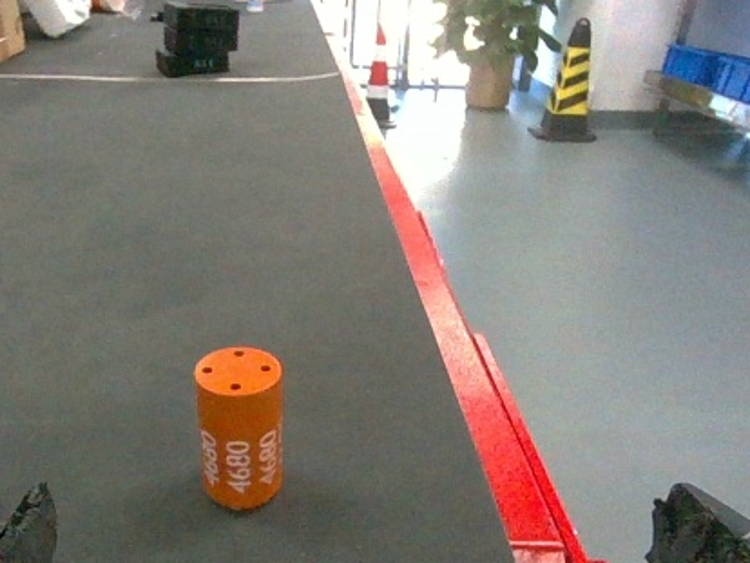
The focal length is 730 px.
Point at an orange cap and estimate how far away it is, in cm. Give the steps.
Location: (240, 377)
Endpoints: (238, 348), (238, 509)
Span in the image = 509 − 348 = 161 px
Real span ≈ 8.6 cm
Distance from the camera = focal length × real span ÷ span in the image = 730 × 8.6 ÷ 161 = 39.0 cm
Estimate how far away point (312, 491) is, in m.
0.406
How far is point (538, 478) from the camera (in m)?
0.413
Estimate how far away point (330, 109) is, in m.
1.192
